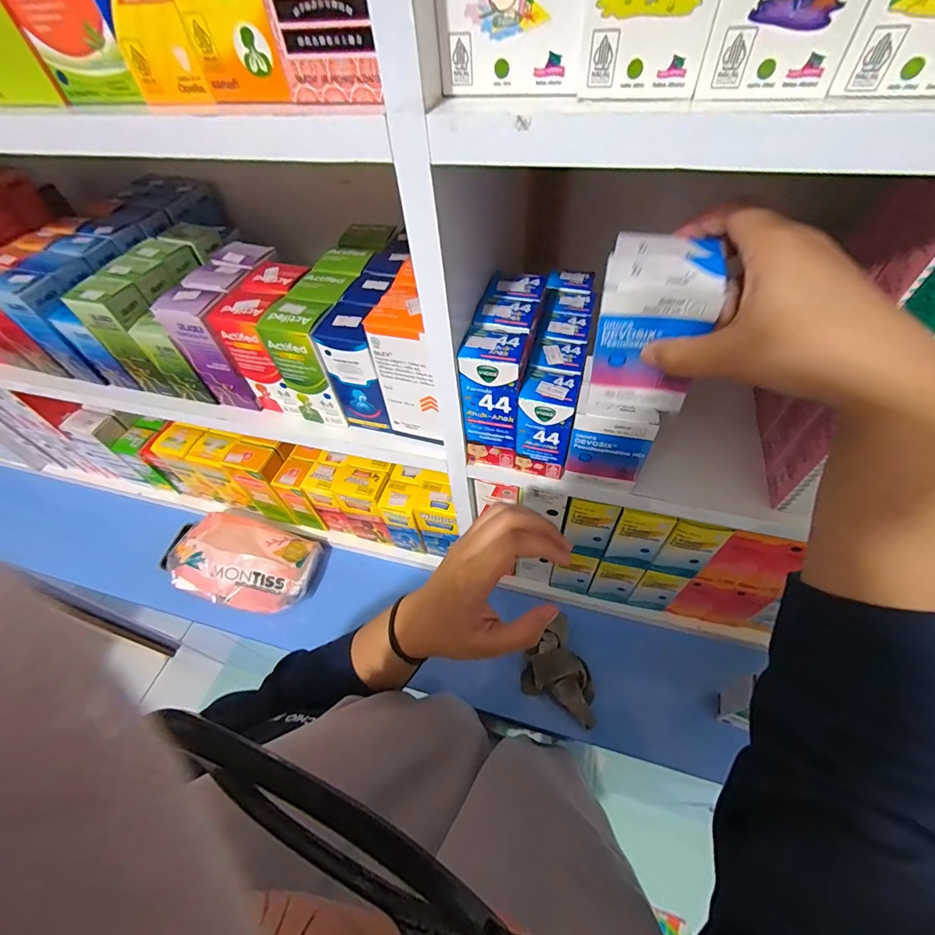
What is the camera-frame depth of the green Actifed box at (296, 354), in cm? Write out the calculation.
Edges: (291, 299), (307, 420)
Real size across the view ≈ 11.3 cm
Size in the image = √((307 − 291)² + (420 − 299)²) = 122 px
Focal length ≈ 420 px
Depth = focal length × real size / size in the image = 420 × 11.3 / 122 = 38.9 cm
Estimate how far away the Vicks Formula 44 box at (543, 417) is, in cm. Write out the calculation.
Edges: (553, 372), (533, 474)
Real size across the view ≈ 8.3 cm
Size in the image = √((553 − 533)² + (474 − 372)²) = 104 px
Depth = focal length × real size / size in the image = 420 × 8.3 / 104 = 33.5 cm
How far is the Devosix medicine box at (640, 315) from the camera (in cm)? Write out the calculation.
Edges: (674, 235), (647, 408)
Real size across the view ≈ 10.4 cm
Size in the image = √((674 − 647)² + (408 − 235)²) = 175 px
Depth = focal length × real size / size in the image = 420 × 10.4 / 175 = 25.0 cm
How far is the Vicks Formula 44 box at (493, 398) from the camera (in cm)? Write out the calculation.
Edges: (494, 330), (476, 463)
Real size across the view ≈ 10.8 cm
Size in the image = √((494 − 476)² + (463 − 330)²) = 134 px
Depth = focal length × real size / size in the image = 420 × 10.8 / 134 = 33.9 cm
